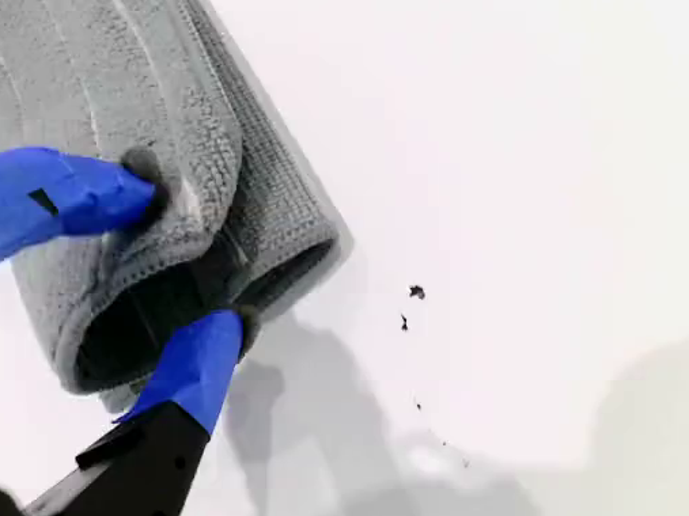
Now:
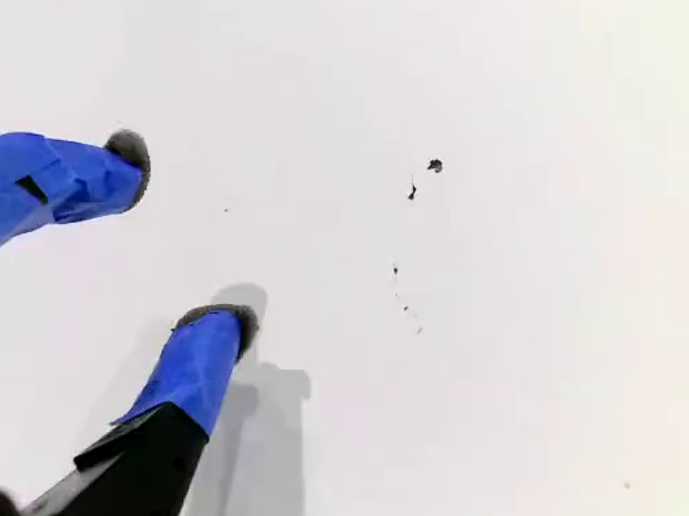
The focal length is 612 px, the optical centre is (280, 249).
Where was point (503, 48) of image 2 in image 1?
[446, 151]
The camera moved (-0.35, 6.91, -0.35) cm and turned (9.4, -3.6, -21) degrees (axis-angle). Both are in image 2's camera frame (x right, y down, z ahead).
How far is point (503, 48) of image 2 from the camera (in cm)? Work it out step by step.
Same point in image 1: (446, 151)
Lens distortion: small
With the camera's turn undone = (446, 151) rotated by (-9.4, 3.6, 21) degrees = (493, 323)
Disparity in y = 323 - 48 = 275 px
Pixels from centre = 323 - 249 = 74 px
Depth = (focal length * move down - pixels from centre * move ahead) / disparity = (612 * 6.91 - 74 * (-0.35)) / 275 = (4228.92 - (-25.9)) / 275 = 4254.82 / 275 = 15.5 cm
